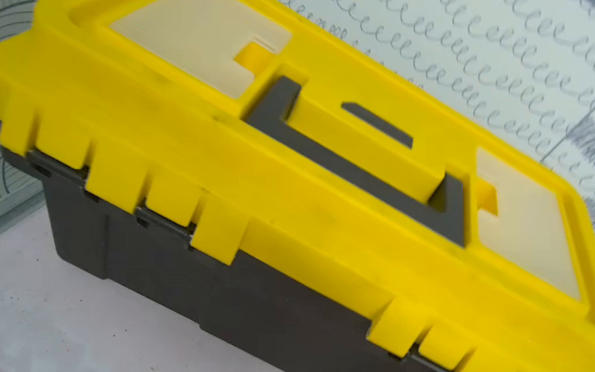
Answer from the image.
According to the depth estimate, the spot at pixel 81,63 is 184 mm from the camera.
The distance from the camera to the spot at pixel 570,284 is 202 mm.
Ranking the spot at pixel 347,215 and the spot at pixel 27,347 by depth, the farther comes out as the spot at pixel 27,347.
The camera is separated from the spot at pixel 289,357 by 274 mm.
